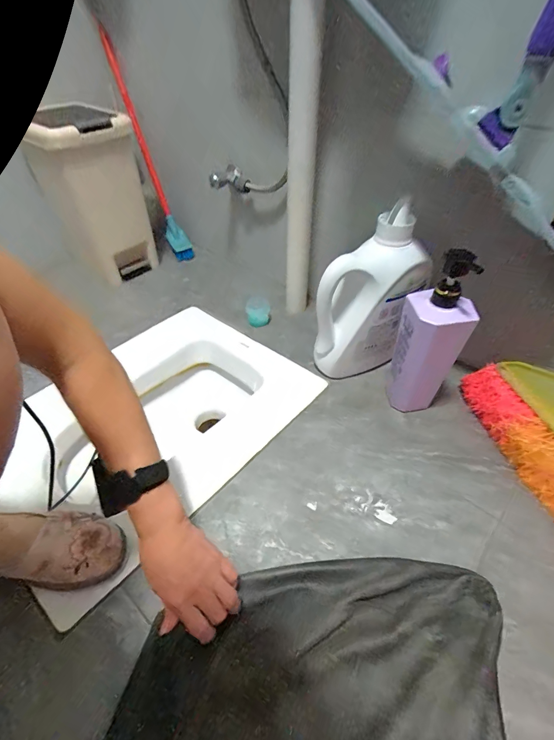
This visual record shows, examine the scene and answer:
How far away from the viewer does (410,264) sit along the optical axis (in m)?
0.572

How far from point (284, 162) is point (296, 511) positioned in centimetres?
74.1

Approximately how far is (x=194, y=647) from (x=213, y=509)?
0.551ft

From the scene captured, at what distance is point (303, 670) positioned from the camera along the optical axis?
0.345 meters

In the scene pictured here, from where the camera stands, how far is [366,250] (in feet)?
1.909

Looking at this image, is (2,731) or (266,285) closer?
(2,731)

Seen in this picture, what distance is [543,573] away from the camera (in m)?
0.432

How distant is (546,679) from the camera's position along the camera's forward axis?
361 millimetres

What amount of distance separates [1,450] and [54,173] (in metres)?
0.738

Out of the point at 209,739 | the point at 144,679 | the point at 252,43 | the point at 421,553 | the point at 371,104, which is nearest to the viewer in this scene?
the point at 209,739

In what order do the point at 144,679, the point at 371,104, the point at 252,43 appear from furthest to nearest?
the point at 252,43, the point at 371,104, the point at 144,679

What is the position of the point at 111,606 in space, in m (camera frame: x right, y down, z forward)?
(-0.213, 0.305, 0.412)

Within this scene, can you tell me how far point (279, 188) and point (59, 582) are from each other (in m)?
0.869

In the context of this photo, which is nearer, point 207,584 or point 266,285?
point 207,584

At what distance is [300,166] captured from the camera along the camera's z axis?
78.7cm

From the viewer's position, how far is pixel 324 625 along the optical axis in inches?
14.63

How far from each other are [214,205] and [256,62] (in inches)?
13.31

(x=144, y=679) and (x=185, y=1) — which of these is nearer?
(x=144, y=679)

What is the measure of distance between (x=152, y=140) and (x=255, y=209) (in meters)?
0.376

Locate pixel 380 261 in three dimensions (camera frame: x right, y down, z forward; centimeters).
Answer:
(16.8, -17.4, 58.3)

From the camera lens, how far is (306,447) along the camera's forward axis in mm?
577

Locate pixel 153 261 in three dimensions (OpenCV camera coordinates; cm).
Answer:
(-37.9, -32.1, 106.3)

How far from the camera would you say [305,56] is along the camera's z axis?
62.2 centimetres
